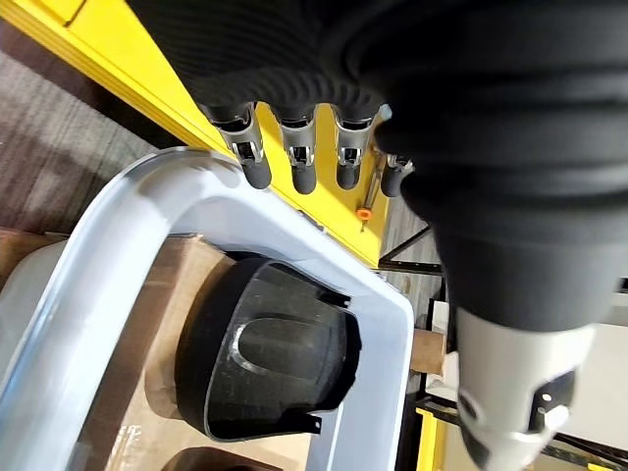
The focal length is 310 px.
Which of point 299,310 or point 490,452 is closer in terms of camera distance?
point 490,452

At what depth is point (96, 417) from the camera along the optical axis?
0.727ft

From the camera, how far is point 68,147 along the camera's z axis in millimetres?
519

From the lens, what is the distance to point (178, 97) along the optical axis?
1.426ft

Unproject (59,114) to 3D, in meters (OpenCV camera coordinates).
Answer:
(-0.430, -0.229, 0.505)

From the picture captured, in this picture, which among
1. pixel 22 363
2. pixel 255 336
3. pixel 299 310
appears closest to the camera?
pixel 22 363

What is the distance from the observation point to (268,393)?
12.10 inches

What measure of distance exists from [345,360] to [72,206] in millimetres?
527

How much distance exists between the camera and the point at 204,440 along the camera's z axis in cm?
25.2

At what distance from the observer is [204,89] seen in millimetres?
90

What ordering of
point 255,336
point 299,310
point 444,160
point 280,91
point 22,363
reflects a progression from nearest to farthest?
point 444,160
point 280,91
point 22,363
point 255,336
point 299,310

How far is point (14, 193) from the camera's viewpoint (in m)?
0.47

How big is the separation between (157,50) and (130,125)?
236 millimetres

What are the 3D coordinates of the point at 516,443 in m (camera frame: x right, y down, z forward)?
(0.044, 0.042, 0.069)

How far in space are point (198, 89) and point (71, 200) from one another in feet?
1.94

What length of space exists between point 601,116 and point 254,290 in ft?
0.88

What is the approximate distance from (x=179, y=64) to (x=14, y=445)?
0.444 feet

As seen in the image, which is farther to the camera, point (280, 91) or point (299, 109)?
point (299, 109)

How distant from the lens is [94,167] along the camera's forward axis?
21.71 inches

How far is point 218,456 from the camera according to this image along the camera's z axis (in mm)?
261

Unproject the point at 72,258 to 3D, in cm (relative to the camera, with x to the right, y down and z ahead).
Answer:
(-9.8, 0.2, 12.2)

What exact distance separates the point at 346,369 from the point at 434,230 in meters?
0.38
